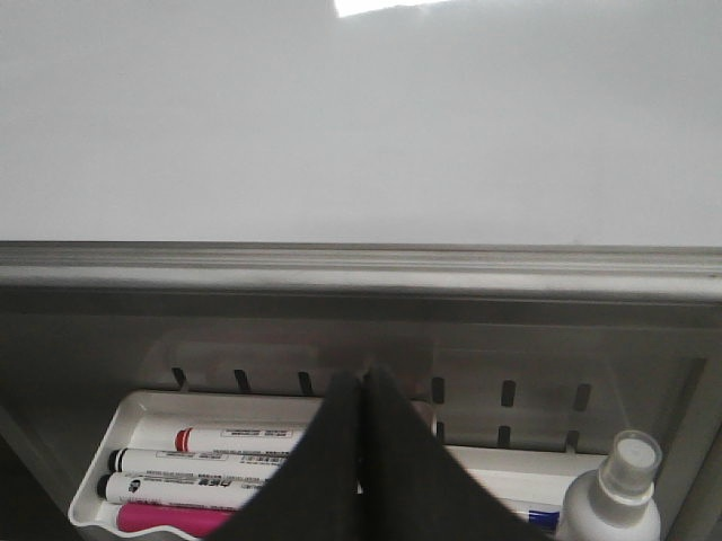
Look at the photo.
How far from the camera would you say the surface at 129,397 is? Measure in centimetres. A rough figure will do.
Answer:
About 35 cm.
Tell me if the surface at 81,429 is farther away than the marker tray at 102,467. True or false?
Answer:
true
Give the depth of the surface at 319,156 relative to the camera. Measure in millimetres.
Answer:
Looks like 224 mm.
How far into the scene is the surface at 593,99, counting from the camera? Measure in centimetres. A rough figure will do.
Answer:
About 21 cm.
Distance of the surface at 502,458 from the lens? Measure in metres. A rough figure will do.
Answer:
About 0.34 m from the camera.
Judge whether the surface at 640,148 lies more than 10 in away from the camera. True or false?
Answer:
false
